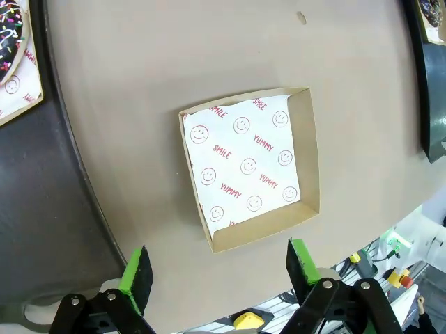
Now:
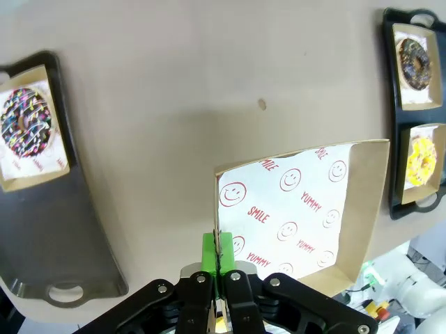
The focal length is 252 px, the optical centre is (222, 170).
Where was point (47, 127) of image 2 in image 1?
[15, 36]
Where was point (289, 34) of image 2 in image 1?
out of view
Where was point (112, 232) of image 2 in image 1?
[107, 205]
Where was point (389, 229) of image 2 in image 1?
[422, 176]
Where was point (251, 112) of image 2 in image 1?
[291, 24]
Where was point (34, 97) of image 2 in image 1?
[4, 2]
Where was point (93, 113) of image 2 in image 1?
[81, 24]
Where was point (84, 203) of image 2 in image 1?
[63, 162]
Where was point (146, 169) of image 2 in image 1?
[159, 97]
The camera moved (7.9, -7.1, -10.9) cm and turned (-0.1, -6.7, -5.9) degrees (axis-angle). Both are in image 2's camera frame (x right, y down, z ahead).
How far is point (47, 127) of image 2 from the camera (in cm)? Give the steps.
Same point in image 1: (15, 36)
Lens distortion: too large to triangulate
Depth ≈ 25.9 cm
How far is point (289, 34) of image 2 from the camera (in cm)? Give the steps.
Same point in image 1: out of view, so can't triangulate
Depth ≈ 30.9 cm
